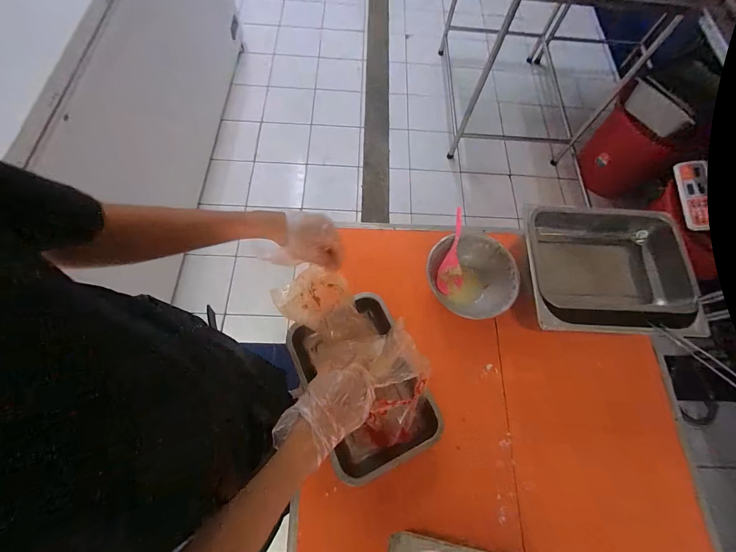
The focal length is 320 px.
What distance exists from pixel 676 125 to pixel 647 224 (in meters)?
1.354

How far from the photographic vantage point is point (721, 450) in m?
1.350

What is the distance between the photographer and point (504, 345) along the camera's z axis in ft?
2.666

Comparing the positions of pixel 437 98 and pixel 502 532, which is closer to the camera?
pixel 502 532

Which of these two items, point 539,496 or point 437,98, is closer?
point 539,496

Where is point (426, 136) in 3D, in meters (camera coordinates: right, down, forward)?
(0.365, -0.868, 1.995)

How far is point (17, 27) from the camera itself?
3.846 ft

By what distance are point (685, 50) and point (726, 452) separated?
1694 millimetres

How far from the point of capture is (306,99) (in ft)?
6.764

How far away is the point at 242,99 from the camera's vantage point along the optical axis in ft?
6.727

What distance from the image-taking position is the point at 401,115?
81.55 inches

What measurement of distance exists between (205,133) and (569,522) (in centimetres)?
250.7

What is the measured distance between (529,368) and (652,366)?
0.235 meters

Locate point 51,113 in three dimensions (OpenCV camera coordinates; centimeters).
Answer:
(-85.4, -43.9, 86.3)

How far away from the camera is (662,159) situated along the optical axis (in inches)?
63.50

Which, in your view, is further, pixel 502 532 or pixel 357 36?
pixel 357 36

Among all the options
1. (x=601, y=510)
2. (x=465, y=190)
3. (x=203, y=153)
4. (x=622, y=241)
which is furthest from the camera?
(x=203, y=153)

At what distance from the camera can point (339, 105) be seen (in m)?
2.062

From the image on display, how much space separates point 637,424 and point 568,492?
0.201 metres

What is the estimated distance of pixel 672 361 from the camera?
1.457 metres

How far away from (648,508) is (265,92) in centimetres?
248.0

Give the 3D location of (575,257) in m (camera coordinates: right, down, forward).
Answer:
(0.461, -0.042, 0.711)

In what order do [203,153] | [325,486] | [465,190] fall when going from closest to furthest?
[325,486] → [465,190] → [203,153]
